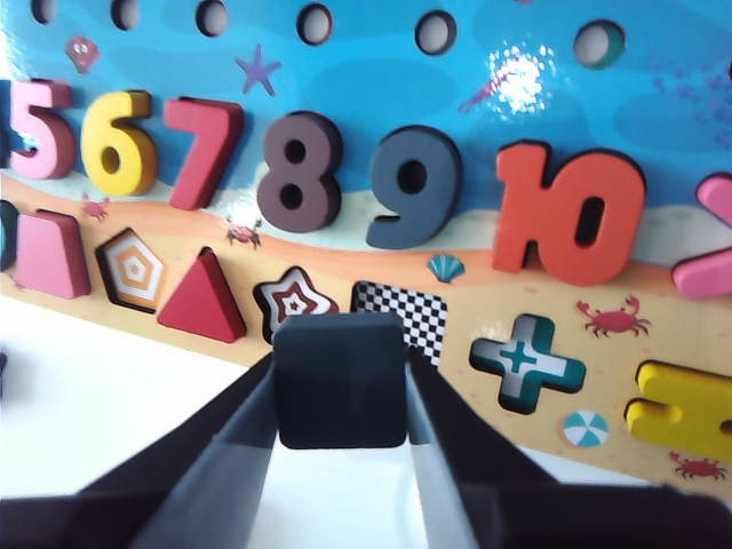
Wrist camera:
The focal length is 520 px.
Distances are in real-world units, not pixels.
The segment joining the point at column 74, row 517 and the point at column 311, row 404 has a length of 2.8 in.
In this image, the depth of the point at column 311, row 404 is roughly 5.1 in.
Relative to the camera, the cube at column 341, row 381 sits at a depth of 5.0 in.
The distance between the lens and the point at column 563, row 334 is 6.4 in.
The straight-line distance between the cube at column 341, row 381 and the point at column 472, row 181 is 2.9 in.
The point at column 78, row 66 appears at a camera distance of 7.7 in.
